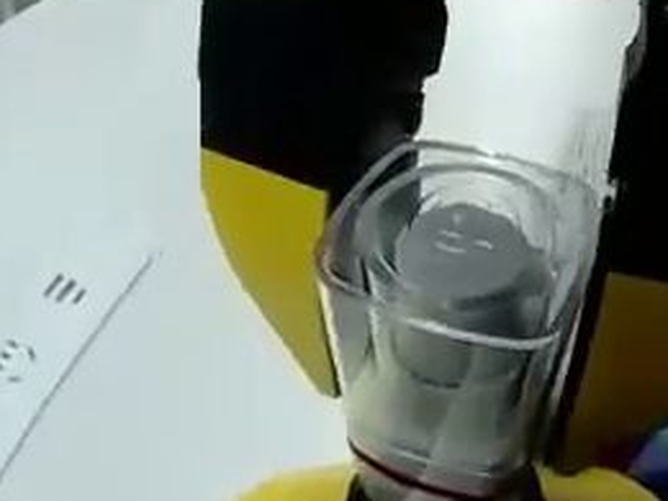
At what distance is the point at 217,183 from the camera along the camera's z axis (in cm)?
7.6

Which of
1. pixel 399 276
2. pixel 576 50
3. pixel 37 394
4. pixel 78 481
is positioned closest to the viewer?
pixel 399 276

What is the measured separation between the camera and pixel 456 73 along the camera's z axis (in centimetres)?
33.2

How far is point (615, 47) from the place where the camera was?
346 mm

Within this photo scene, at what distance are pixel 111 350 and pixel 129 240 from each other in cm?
6.5

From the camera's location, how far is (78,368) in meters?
0.203

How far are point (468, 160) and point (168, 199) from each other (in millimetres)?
228

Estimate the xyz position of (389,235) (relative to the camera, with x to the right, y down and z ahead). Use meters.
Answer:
(0.007, -0.002, 0.069)

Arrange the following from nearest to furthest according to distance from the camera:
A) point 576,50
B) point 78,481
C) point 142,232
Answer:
point 78,481, point 142,232, point 576,50

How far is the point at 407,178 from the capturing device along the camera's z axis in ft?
0.231

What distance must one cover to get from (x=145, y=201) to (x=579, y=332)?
251 millimetres

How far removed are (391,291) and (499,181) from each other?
0.069 ft

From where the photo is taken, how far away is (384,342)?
68 millimetres

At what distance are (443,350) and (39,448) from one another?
0.182 meters

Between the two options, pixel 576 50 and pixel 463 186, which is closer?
pixel 463 186

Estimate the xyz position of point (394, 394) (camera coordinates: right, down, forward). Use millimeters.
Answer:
(8, 20, 74)

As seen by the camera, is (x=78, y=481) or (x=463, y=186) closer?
(x=463, y=186)

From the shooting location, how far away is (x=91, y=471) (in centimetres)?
17.0

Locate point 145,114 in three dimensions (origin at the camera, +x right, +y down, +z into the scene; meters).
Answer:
(-0.129, -0.089, 0.347)

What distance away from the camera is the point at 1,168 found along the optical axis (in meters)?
0.332

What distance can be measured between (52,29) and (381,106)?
652 millimetres

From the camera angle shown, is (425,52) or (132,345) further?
(132,345)

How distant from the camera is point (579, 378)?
0.203 feet
